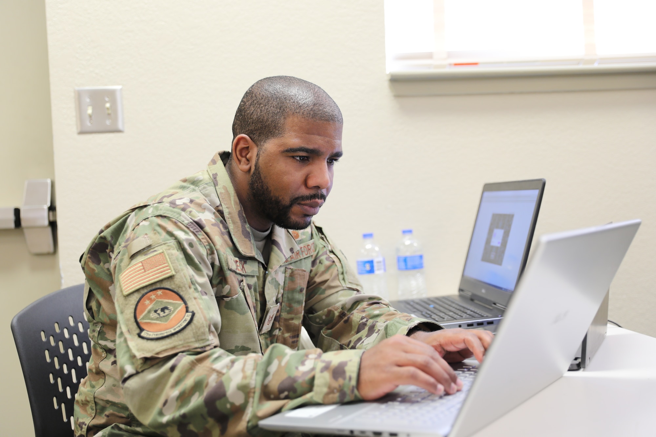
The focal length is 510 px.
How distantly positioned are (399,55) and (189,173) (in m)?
0.84

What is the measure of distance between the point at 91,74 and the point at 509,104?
145 centimetres

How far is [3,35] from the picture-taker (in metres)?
1.79

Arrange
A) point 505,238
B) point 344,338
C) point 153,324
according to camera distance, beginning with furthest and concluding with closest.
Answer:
point 505,238
point 344,338
point 153,324

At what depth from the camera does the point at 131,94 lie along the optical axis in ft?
5.57

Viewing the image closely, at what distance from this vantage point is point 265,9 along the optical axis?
1724mm

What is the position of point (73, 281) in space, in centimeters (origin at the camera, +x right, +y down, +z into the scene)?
(-85, 21, 169)

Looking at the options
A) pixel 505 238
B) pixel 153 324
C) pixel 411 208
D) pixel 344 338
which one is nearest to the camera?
pixel 153 324

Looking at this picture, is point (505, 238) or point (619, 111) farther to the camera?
point (619, 111)

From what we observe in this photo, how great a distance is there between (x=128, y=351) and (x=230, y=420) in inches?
7.0

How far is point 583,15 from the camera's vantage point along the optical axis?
1854mm

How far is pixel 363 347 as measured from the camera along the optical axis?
1044mm

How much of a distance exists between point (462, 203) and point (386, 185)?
292 mm

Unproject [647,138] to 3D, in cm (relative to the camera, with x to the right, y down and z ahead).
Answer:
(118, -30, 188)

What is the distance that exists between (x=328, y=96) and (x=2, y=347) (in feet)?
5.00

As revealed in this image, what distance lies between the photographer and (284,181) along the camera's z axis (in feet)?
3.43

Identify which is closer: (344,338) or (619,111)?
(344,338)

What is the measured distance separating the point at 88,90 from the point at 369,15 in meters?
0.98

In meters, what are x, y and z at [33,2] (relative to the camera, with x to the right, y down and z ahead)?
(-1.04, -0.77, 1.80)

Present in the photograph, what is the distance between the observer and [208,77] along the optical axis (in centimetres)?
172

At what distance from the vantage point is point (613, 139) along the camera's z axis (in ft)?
6.15

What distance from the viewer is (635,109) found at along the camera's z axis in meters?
1.88

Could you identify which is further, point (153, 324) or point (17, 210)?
point (17, 210)
